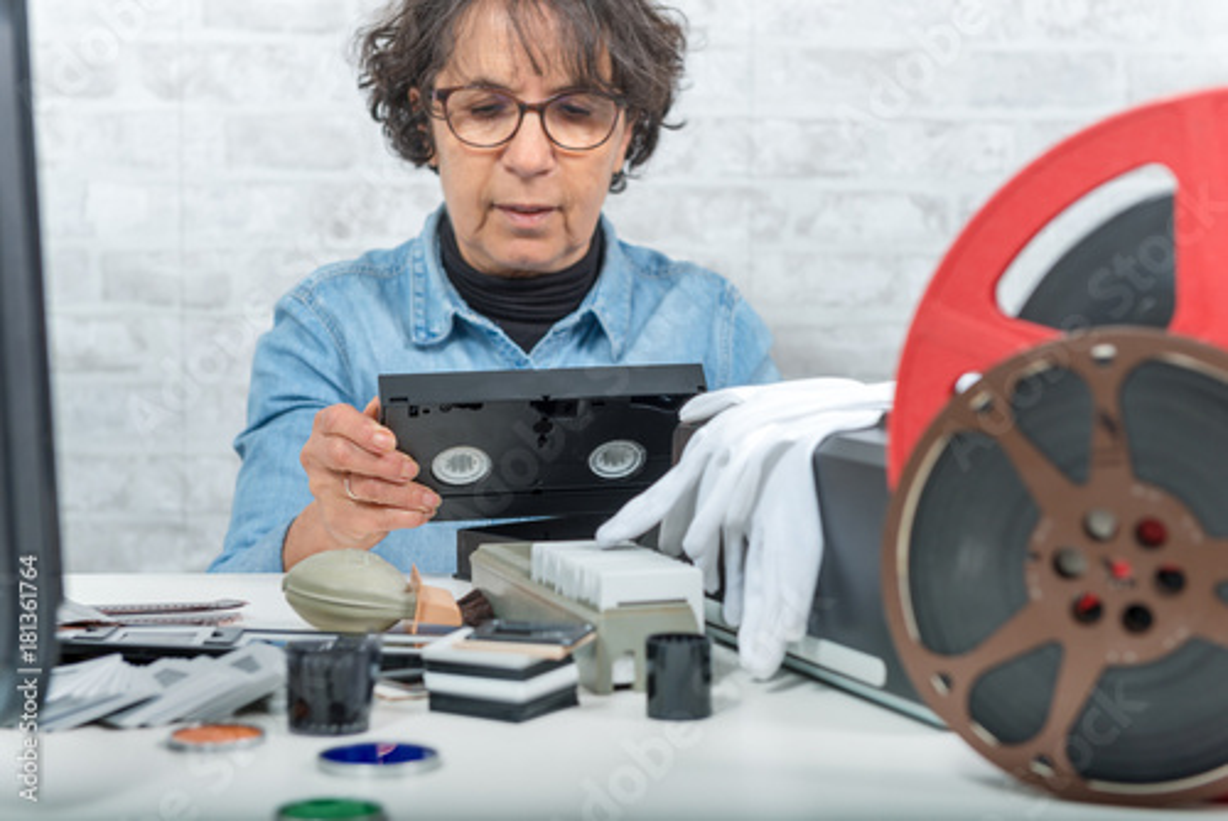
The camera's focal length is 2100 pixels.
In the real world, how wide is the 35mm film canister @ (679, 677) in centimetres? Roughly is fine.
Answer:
3 cm
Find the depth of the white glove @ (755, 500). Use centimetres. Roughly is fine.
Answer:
111 cm
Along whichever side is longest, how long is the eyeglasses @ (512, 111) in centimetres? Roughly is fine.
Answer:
15 cm
